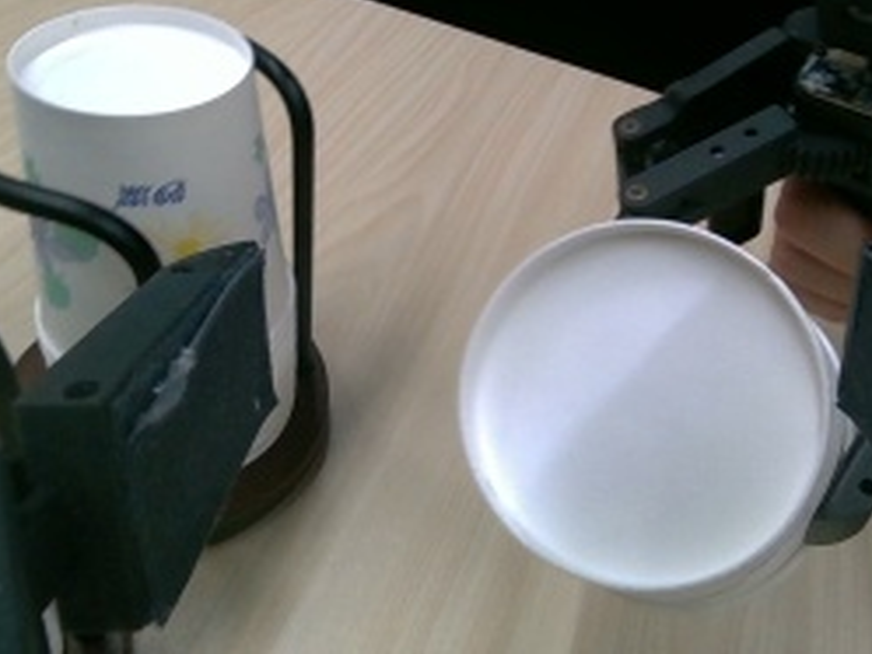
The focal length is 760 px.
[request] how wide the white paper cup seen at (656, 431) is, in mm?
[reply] 55 millimeters
